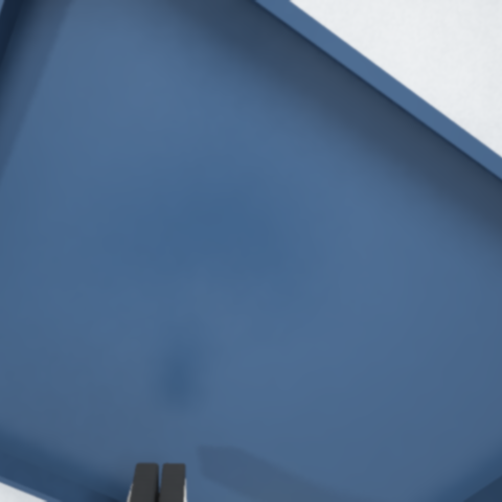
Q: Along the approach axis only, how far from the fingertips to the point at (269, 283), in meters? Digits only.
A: 0.006
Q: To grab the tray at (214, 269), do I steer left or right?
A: right
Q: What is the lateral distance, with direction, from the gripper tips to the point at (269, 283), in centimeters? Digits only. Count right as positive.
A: 2.9
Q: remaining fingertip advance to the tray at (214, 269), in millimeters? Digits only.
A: 7
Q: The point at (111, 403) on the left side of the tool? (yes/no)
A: Yes.
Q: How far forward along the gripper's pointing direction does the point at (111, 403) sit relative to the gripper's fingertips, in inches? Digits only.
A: 0.6
